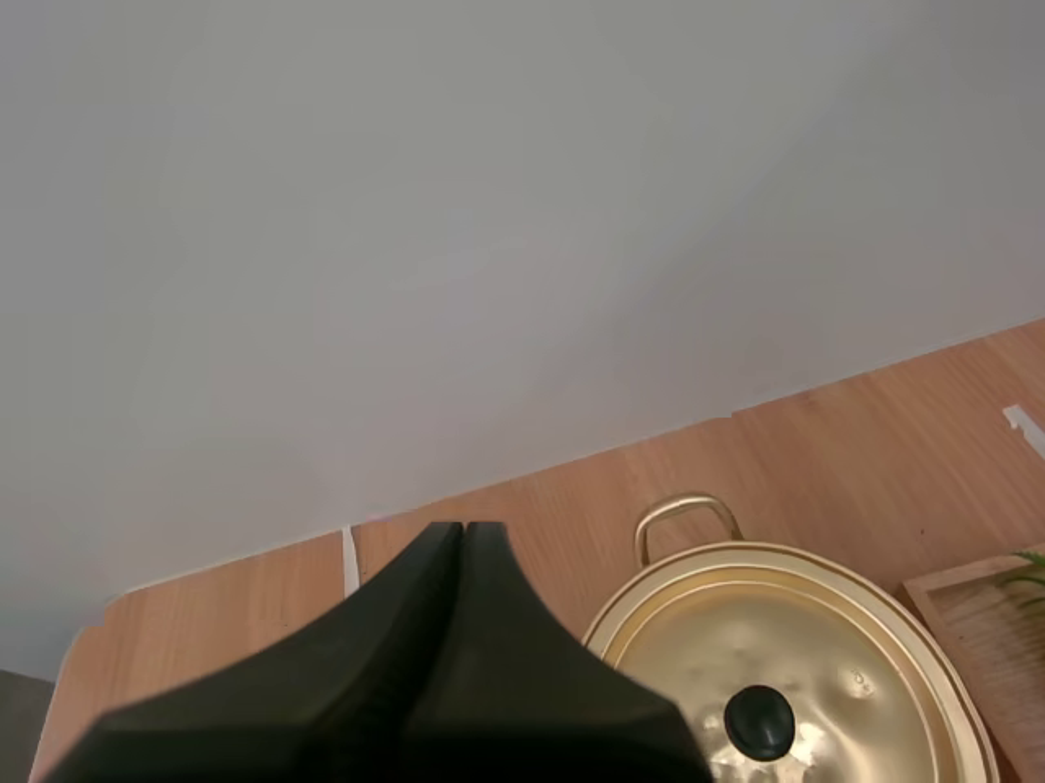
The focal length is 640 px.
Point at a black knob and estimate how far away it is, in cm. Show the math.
Position in the image: (760, 718)
Opposite edges: (725, 723), (794, 723)
Span in the image = 794 - 725 = 69 px
Real span ~ 2.7 cm
Depth = focal length * real span / span in the image = 640 * 2.7 / 69 = 25.0 cm
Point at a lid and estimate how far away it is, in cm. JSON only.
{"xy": [804, 677], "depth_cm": 27.5}
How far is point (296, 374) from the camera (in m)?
0.337
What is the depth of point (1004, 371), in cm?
42.0
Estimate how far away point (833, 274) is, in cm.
36.5
